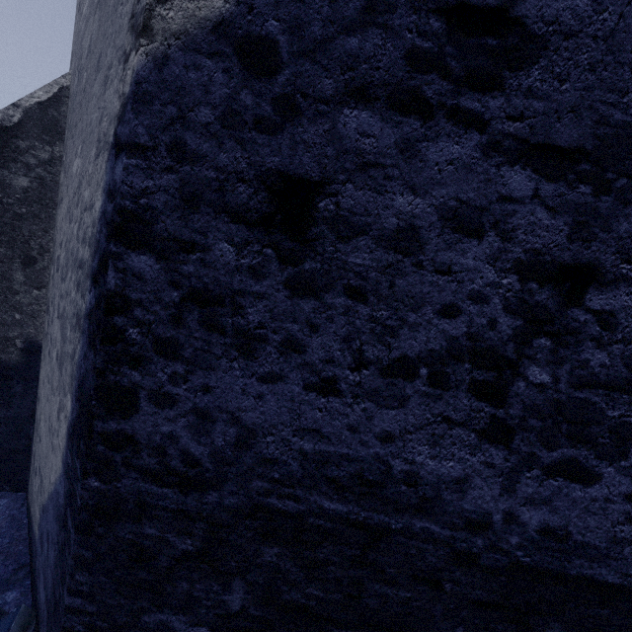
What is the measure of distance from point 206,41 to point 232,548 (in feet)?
8.44

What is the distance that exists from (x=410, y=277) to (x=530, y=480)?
1.17 m

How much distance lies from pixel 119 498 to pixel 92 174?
2084 mm

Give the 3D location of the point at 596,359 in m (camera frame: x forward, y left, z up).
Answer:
(1.47, -1.31, -0.20)

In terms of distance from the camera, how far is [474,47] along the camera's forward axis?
53.9 inches

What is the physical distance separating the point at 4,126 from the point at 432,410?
16.6ft

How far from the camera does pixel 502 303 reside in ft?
4.85

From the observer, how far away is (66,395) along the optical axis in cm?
234

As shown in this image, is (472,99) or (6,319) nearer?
(472,99)

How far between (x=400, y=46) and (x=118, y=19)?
1.71 m

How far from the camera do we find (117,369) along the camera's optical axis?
5.55 feet

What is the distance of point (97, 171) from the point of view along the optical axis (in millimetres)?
2051

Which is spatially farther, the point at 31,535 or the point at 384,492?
the point at 31,535

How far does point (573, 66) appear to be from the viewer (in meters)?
1.34

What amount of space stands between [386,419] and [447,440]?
0.32m

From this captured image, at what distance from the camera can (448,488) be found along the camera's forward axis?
1.60 m

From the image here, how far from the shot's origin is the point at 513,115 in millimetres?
1385

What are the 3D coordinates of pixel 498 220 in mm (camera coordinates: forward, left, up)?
(1438, -829, 434)

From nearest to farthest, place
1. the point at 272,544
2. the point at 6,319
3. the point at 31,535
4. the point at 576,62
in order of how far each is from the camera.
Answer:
the point at 576,62, the point at 272,544, the point at 31,535, the point at 6,319

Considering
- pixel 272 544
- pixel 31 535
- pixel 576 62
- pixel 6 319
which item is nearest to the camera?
pixel 576 62

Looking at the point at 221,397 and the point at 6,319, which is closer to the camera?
the point at 221,397

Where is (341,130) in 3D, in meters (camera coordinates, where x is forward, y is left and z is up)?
(1.45, -0.12, 0.85)

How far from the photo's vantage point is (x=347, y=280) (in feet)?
5.02
